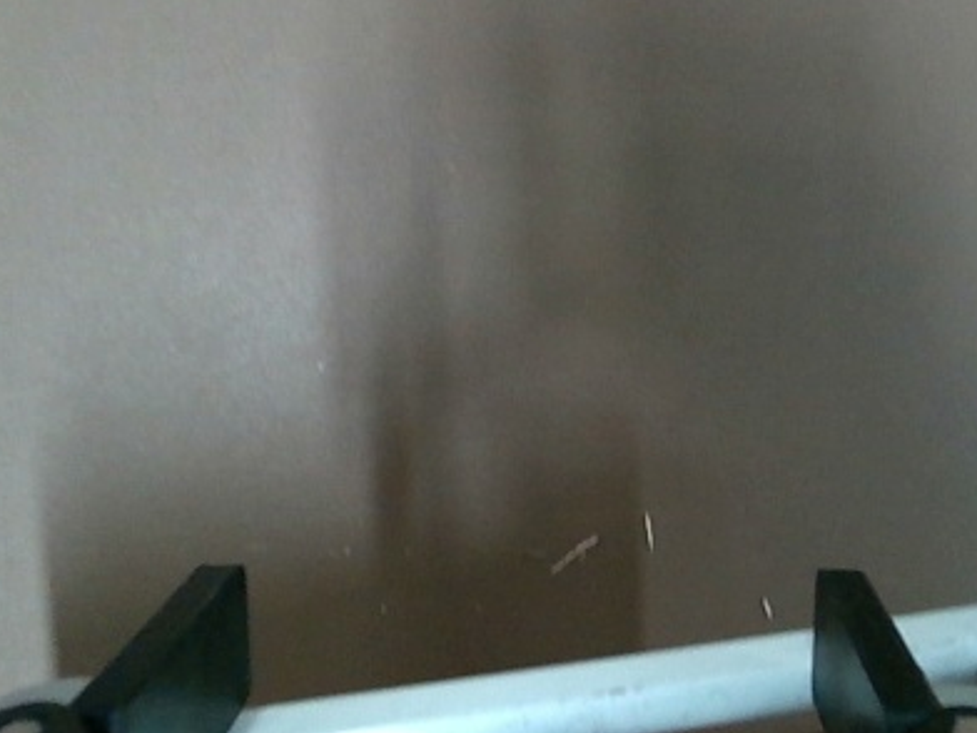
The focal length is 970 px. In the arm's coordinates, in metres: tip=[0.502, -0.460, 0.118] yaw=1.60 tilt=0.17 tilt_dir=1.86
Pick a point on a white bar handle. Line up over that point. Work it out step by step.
White bar handle: pixel (611, 694)
Going straight down, the gripper lands at: (490, 416)
Error right in the picture ≈ 0.011 m
Error up in the picture ≈ -0.012 m
Picture right, in the arm's axes = (cos(yaw), sin(yaw)) = (cos(1.60), sin(1.60)) = (-0.029, 1.000)
Picture up, in the arm's axes = (-sin(yaw), cos(yaw)) = (-1.000, -0.029)
Move = error right × picture right + error up × picture up = 0.011 × (-0.029, 1.000) + (-0.012) × (-1.000, -0.029) = (0.012, 0.011) m
Target = tip + move = (0.502, -0.460) + (0.012, 0.011) = (0.514, -0.449) m
Distance to move = √(0.012² + 0.011²) = 0.016 m
Lined up to begin with (within 0.02 m)? 0.016 < 0.02, so yes
